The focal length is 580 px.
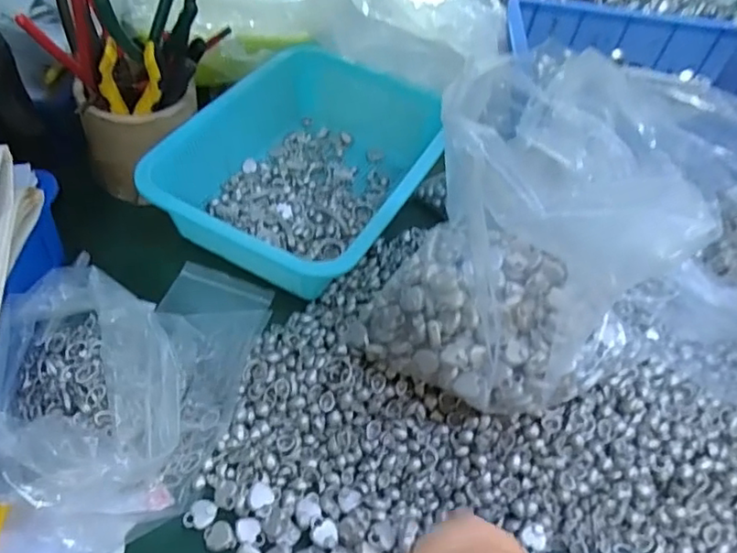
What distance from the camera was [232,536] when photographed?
1.146 feet

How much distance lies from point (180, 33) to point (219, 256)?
7.07 inches

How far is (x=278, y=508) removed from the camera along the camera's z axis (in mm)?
361

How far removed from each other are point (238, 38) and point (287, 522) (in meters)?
0.451

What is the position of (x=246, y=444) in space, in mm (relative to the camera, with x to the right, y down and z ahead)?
(-81, 112, 385)

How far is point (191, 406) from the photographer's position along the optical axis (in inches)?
15.49

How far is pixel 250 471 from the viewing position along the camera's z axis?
37.8cm

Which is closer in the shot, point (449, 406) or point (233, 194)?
point (449, 406)

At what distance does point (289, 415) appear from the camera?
0.399m

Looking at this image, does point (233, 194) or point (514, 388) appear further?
point (233, 194)

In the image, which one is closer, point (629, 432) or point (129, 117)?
point (629, 432)

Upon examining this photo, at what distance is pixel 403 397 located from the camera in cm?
40.3

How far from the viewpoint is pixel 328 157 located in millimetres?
588

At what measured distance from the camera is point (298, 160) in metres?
0.573

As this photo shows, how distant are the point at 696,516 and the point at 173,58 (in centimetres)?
49.8

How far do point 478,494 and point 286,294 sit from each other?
0.208 m

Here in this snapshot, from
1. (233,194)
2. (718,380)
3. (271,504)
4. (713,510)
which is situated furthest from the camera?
(233,194)

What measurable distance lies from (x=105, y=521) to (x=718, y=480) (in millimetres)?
390

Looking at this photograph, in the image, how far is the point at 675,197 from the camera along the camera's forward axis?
13.37 inches

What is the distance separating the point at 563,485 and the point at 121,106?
42.4 cm

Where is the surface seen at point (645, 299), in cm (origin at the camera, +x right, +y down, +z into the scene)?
(21.2, 1.8, 46.4)

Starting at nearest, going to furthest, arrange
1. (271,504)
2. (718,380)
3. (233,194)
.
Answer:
(271,504) → (718,380) → (233,194)

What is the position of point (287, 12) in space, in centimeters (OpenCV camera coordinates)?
(-8.0, -25.8, 56.8)
